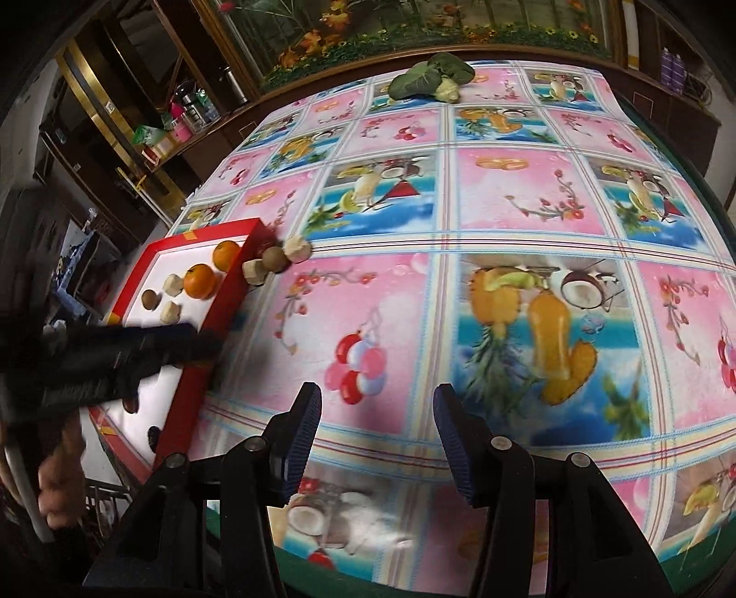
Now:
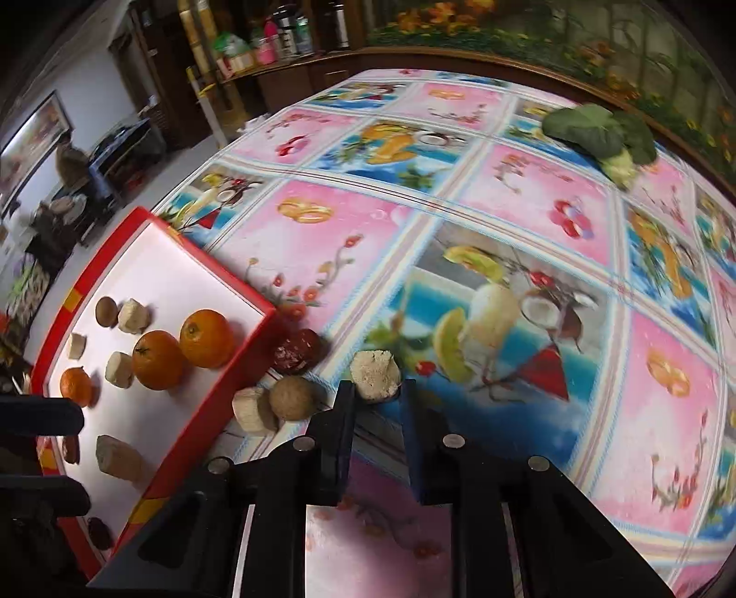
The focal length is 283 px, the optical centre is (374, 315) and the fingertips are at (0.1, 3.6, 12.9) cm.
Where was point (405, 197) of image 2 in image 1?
[312, 166]
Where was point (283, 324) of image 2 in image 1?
[266, 234]
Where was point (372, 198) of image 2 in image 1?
[295, 175]
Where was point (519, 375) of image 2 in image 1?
[387, 197]
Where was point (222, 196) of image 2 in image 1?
[207, 218]
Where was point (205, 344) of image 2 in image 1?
[227, 251]
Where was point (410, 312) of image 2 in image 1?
[326, 202]
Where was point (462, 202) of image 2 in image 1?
[343, 155]
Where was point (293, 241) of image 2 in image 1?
[260, 210]
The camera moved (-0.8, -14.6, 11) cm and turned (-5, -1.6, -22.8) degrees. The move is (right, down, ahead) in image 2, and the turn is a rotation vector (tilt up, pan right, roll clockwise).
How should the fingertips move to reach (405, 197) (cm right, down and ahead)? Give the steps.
Same point in image 1: (312, 166)
Lens distortion: too large to triangulate
Depth ≈ 19.6 cm
Right of the camera ≈ 2.3 cm
Down from the camera ≈ -8.8 cm
Offset = (right, down, depth) − fingertips = (2.3, -8.8, 19.6) − (0.1, 3.6, 12.9) = (2.2, -12.4, 6.7) cm
Between the fingers? no
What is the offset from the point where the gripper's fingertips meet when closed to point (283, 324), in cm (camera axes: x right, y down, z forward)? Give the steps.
Same point in image 1: (266, 234)
Lens distortion: too large to triangulate
Depth ≈ 13.5 cm
Right of the camera ≈ -4.5 cm
Down from the camera ≈ 0.4 cm
Offset = (right, down, depth) − fingertips = (-4.5, 0.4, 13.5) − (0.1, 3.6, 12.9) = (-4.6, -3.2, 0.6) cm
Between the fingers? no
